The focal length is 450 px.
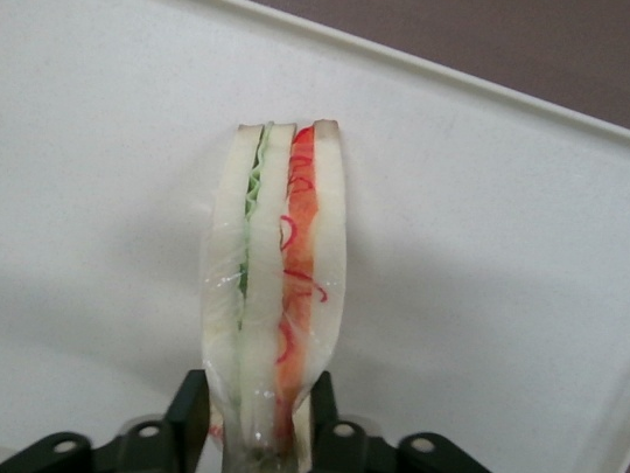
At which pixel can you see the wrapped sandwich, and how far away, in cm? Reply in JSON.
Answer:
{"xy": [274, 335], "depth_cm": 14.5}

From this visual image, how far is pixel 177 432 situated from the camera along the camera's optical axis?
0.12 m

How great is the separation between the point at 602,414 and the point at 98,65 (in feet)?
1.01

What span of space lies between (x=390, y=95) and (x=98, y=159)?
0.14m

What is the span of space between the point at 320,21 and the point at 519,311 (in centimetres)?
17.1

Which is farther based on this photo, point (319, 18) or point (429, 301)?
point (429, 301)

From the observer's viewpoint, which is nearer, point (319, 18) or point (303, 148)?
point (303, 148)

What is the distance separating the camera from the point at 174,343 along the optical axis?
0.23m

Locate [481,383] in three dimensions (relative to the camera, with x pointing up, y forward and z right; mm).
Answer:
(-77, 239, 87)

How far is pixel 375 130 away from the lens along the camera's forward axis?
214 mm

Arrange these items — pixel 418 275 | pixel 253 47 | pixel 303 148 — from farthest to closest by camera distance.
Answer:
1. pixel 418 275
2. pixel 253 47
3. pixel 303 148

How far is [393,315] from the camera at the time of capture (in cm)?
23.0

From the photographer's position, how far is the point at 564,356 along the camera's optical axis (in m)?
0.24

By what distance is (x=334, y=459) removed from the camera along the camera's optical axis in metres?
0.10

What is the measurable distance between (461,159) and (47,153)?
0.20m

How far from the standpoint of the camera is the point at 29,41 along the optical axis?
0.651 ft

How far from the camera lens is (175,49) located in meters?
0.20

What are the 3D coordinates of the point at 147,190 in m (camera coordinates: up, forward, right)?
(0.022, 0.213, -0.080)
